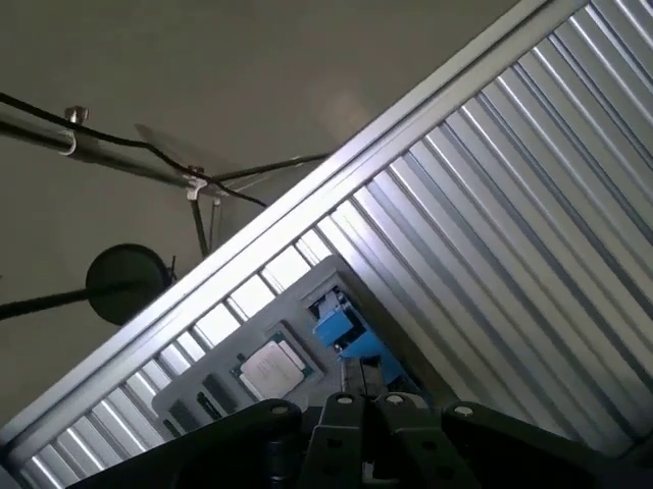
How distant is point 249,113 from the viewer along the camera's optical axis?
3.802 feet

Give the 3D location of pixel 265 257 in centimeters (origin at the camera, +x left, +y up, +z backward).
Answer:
(5.4, -0.9, -34.5)

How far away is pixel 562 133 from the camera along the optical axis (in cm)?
34.1

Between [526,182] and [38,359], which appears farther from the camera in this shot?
[38,359]

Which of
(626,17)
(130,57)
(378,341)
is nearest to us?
(378,341)

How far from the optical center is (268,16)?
1152 millimetres

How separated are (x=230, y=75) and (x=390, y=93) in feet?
1.536

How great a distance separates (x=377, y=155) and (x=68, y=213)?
1.156 meters

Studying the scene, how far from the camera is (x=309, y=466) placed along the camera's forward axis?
7.8 cm

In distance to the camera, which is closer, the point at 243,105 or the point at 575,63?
the point at 575,63

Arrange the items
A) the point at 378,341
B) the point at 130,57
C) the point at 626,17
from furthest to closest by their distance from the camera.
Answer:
the point at 130,57 → the point at 626,17 → the point at 378,341

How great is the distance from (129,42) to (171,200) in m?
0.472

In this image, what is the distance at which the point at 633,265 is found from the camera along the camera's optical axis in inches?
13.52

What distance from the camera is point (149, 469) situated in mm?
77

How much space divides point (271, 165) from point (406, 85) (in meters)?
0.495

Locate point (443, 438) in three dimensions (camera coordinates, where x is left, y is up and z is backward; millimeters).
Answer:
(-25, -42, -87)

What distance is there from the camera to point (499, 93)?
341 mm

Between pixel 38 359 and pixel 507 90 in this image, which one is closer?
pixel 507 90

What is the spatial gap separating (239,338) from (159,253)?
3.079 feet

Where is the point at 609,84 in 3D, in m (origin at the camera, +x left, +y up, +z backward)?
(-0.242, 0.141, -0.341)

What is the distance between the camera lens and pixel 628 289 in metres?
0.344

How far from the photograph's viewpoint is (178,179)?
0.748 m

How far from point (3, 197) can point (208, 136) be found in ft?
2.065
